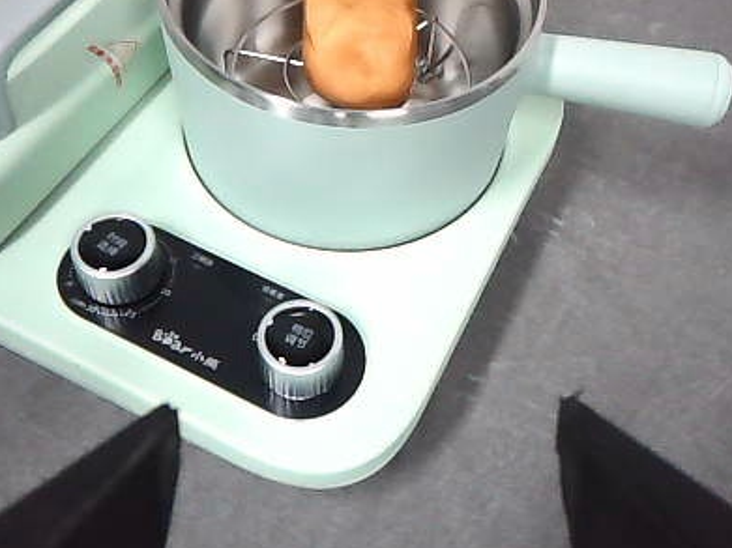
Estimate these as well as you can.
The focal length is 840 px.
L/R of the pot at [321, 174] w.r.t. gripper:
Left.
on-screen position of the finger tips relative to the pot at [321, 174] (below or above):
Below.
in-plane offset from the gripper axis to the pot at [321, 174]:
1.8 cm left / 2.6 cm down.
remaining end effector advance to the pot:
20.5 cm.
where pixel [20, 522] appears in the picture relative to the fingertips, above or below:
Below.
